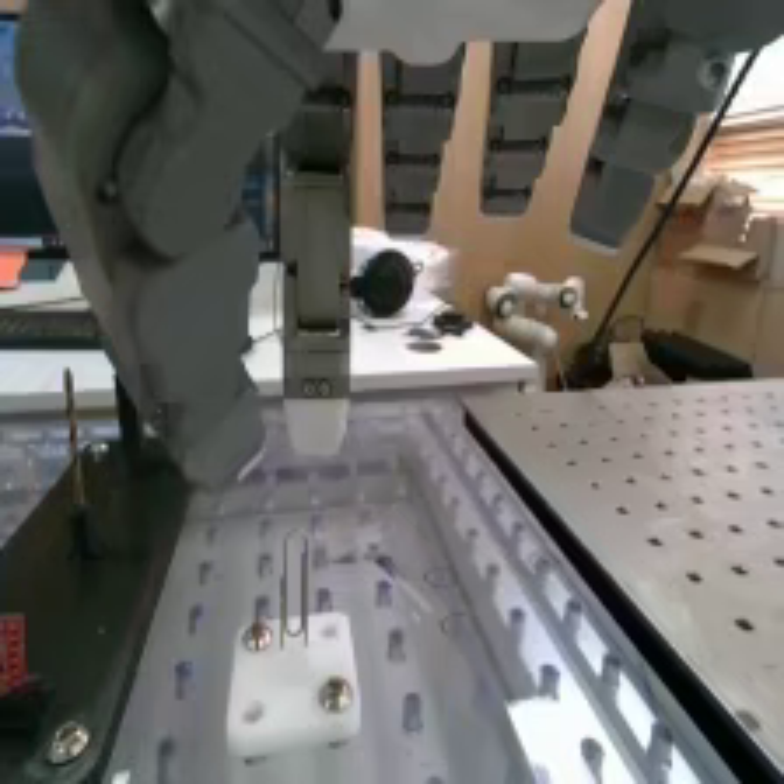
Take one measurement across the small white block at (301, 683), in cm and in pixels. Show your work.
True span ≈ 3.8 cm
Edges: (232, 693), (356, 676)
Span in pixels = √((356 - 232)² + (693 - 676)²) = 125 px
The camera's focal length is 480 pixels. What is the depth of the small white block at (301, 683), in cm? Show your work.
Distance from the camera = focal length · true span / span in pixels = 480 · 3.8 / 125 = 14.6 cm
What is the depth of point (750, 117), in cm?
263.6
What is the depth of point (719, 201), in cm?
260.5
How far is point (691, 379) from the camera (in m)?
2.060
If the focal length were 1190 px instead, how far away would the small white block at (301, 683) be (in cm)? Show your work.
Distance from the camera = focal length · true span / span in pixels = 1190 · 3.8 / 125 = 36.2 cm
